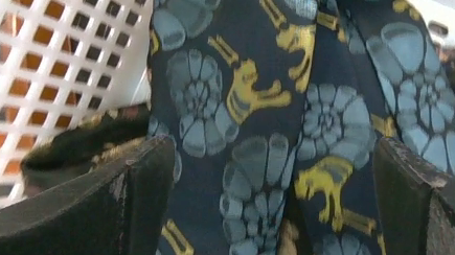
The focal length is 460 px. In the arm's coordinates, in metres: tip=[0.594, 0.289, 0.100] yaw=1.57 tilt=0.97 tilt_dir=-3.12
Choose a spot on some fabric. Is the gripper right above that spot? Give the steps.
Fabric: pixel (295, 64)
Going straight down, the gripper lands at: (274, 144)
Offset right in the image ≈ 0.008 m
Offset up in the image ≈ 0.029 m
Image right, in the arm's axes = (cos(yaw), sin(yaw)) = (cos(1.57), sin(1.57)) = (0.001, 1.000)
Image up, in the arm's axes = (-sin(yaw), cos(yaw)) = (-1.000, 0.001)
Move = offset right × image right + offset up × image up = 0.008 × (0.001, 1.000) + 0.029 × (-1.000, 0.001) = (-0.029, 0.008) m
Goal = tip + move = (0.594, 0.289) + (-0.029, 0.008) = (0.565, 0.297) m
Distance to move = √((-0.029)² + 0.008²) = 0.030 m
Lined up (within 0.02 m)? 0.030 ≥ 0.02, so no
